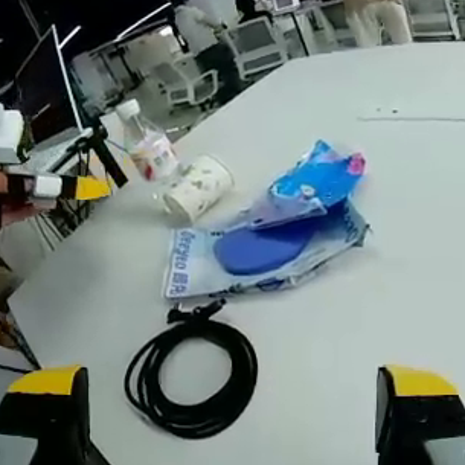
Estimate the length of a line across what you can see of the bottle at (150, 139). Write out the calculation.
True size ~ 5.7 cm
Endpoints: (128, 151), (165, 132)
Size in the image = sqrt((165 - 128)**2 + (151 - 132)**2) = 42 px
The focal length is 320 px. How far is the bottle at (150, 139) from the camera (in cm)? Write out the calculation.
Distance = focal length * true size / size in the image = 320 * 5.7 / 42 = 43.4 cm
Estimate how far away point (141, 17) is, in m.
4.429
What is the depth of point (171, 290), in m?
0.319
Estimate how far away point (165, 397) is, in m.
0.227
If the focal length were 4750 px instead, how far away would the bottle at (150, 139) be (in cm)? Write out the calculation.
Distance = focal length * true size / size in the image = 4750 * 5.7 / 42 = 644.6 cm
